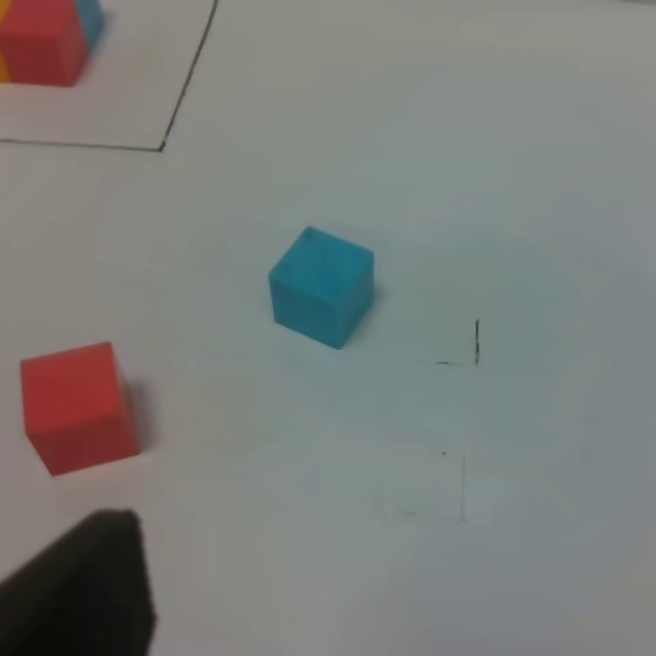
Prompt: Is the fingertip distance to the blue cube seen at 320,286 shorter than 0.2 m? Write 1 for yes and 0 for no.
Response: 0

